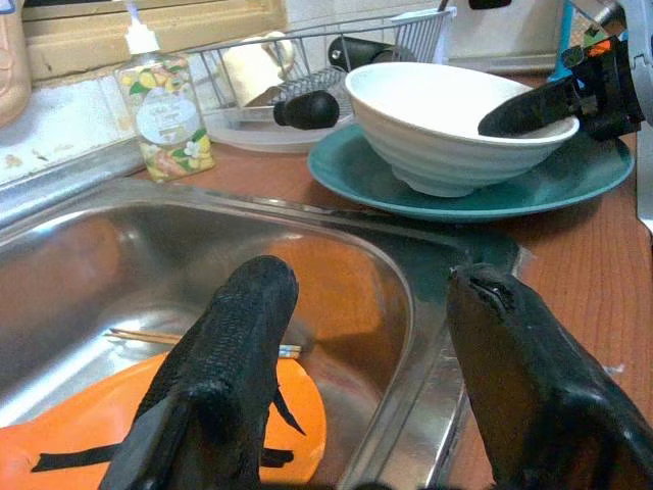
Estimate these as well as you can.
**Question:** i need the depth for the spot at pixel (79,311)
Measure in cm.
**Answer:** It's 40.9 cm away.

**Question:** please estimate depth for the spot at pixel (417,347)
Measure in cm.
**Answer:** I'd estimate 20.2 cm.

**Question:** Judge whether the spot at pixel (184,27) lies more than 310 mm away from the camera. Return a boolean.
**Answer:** true

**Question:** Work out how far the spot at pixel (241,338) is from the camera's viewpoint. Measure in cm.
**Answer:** About 6.8 cm.

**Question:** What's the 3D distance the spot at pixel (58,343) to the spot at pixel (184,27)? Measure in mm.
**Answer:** They're about 459 mm apart.

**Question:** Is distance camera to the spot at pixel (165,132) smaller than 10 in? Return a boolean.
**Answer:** false

